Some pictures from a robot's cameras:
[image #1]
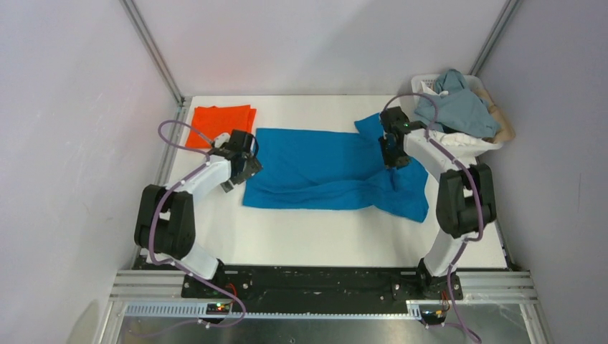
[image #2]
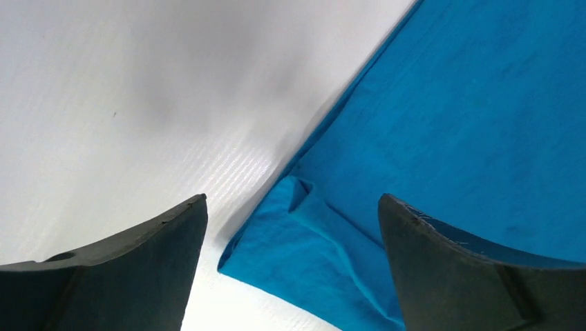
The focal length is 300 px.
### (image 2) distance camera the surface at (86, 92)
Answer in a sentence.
From where the picture was taken, the surface at (86, 92) is about 0.169 meters away.

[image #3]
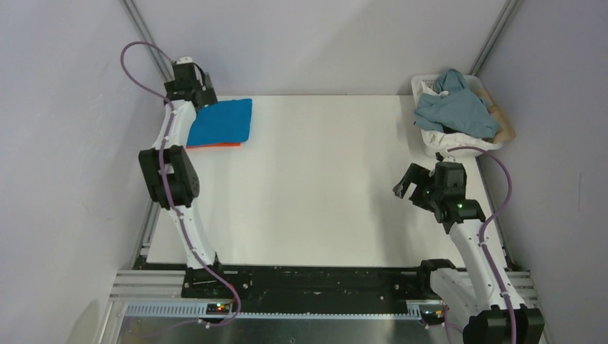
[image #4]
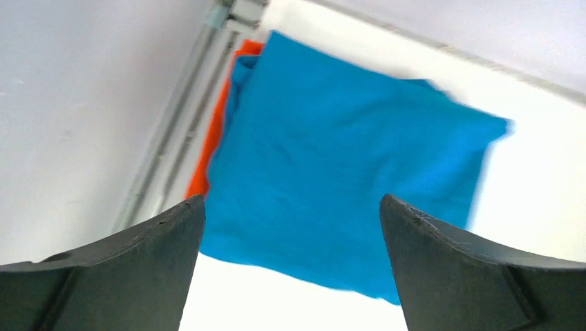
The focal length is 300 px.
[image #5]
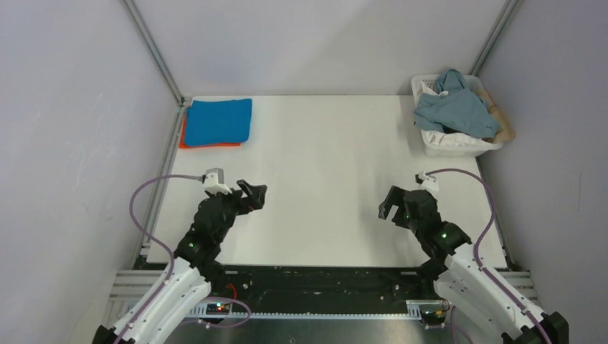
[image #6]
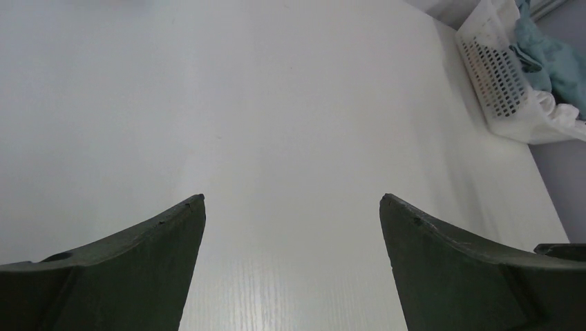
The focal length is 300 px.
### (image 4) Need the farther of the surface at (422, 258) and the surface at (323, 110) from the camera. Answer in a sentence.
Measured from the camera, the farther of the surface at (422, 258) and the surface at (323, 110) is the surface at (323, 110).

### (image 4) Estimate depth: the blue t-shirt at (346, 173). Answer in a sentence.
The distance between the lens and the blue t-shirt at (346, 173) is 0.286 meters.

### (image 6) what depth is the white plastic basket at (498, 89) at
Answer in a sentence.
From where the picture was taken, the white plastic basket at (498, 89) is about 0.596 meters away.

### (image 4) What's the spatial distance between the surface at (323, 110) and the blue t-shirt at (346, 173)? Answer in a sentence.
The actual distance between the surface at (323, 110) and the blue t-shirt at (346, 173) is close to 0.066 meters.

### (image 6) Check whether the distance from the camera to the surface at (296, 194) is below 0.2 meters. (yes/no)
No.

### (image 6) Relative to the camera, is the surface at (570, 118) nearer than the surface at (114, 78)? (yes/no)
No.

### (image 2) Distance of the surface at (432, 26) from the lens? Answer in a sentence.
From where the picture was taken, the surface at (432, 26) is about 0.174 meters away.

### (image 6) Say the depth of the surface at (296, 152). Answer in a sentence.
The distance between the camera and the surface at (296, 152) comes out to 0.336 meters.

